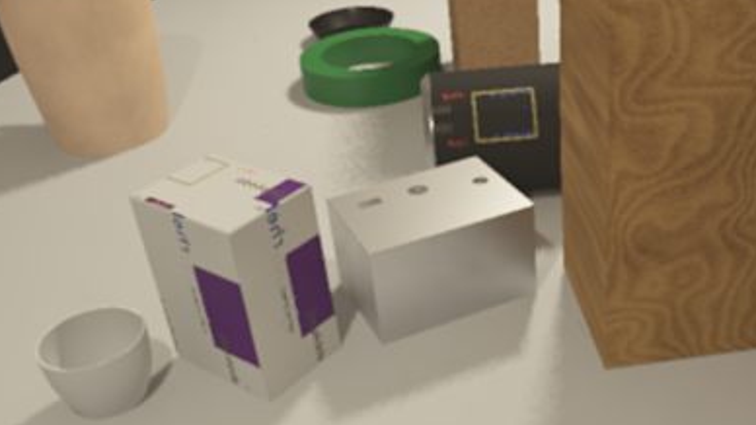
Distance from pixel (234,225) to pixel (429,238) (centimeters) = 9.3
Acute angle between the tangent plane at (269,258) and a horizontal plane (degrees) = 90
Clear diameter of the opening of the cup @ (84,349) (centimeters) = 4.4
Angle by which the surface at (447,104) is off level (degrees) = 37
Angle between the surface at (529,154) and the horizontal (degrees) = 89
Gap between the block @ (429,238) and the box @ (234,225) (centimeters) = 1.8
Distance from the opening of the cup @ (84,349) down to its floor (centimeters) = 3.0
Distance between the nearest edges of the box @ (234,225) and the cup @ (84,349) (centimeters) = 1.2
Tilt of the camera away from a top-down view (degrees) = 61
